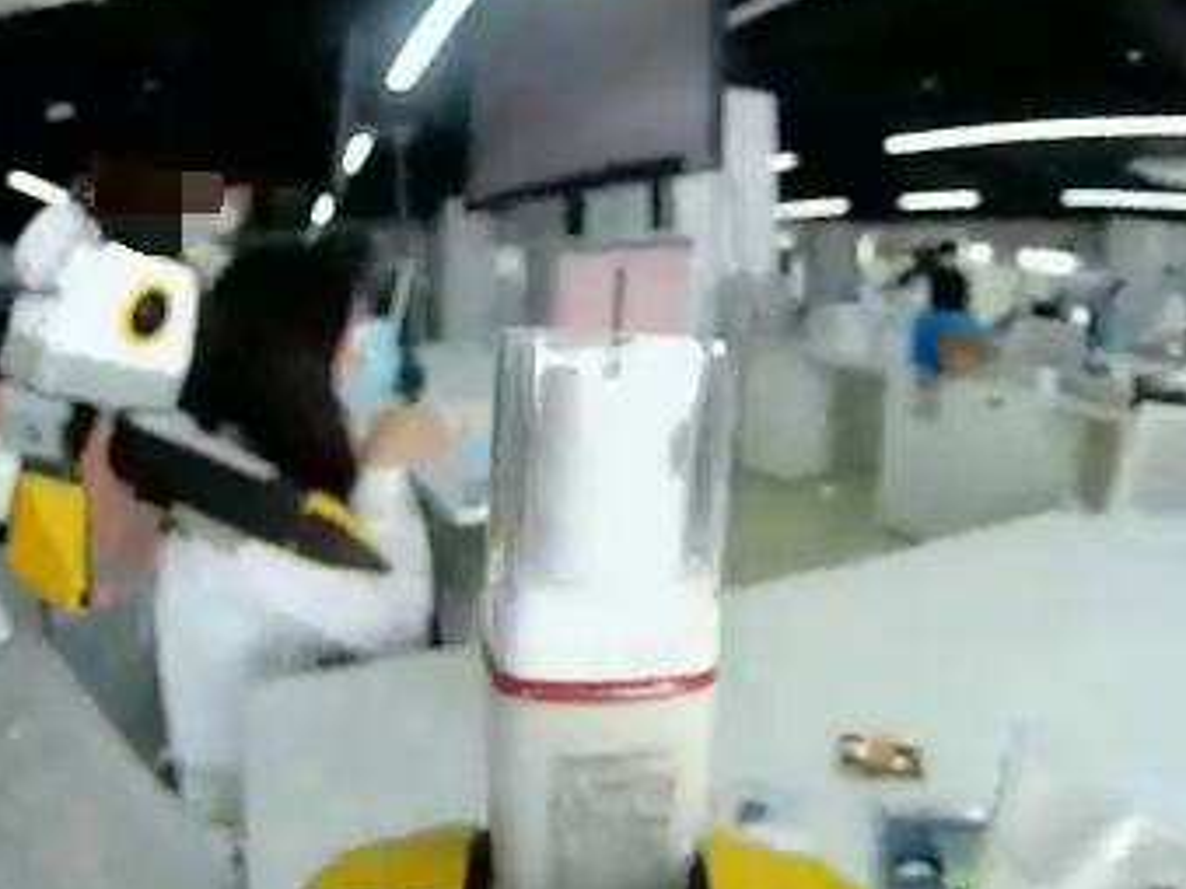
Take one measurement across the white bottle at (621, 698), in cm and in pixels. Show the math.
Physical size ≈ 2.7 cm
Endpoints: (496, 692), (713, 704)
Apparent size = √((713 − 496)² + (704 − 692)²) = 217 px
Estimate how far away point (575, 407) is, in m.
0.08
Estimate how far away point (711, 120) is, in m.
0.55
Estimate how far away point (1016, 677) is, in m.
0.58
